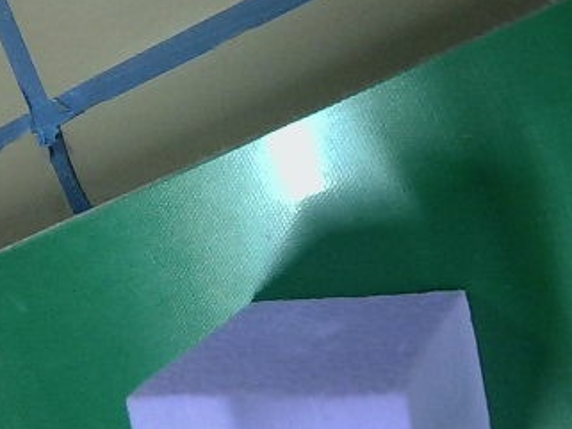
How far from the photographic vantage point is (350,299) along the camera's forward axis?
0.682ft

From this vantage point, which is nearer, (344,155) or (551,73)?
(551,73)

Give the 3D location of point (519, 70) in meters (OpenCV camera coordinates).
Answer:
(0.052, -0.032, 0.181)

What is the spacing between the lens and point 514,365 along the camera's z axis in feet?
0.65

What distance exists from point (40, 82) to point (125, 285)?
0.390 ft

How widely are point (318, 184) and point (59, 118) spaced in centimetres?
14.9

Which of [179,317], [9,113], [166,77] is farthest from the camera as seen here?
[9,113]

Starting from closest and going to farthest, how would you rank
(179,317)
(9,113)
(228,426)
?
(228,426), (179,317), (9,113)

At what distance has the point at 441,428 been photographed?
164mm

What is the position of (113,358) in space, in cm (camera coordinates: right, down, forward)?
(-5.0, 4.2, 24.4)

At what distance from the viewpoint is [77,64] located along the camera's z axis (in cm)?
31.0

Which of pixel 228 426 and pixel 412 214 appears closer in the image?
pixel 228 426

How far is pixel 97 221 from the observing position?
0.23 m

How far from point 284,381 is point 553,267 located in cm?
7.0

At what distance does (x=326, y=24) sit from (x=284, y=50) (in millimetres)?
18

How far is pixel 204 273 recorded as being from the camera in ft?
0.74

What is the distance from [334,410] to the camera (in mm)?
152

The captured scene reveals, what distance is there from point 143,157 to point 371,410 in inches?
7.13

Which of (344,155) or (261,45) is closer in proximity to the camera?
(344,155)

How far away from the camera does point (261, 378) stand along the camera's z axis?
6.57 inches

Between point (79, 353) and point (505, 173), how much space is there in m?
0.14

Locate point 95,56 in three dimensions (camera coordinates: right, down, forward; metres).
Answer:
(-0.070, -0.058, 0.306)

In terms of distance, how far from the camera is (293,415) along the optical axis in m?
0.16
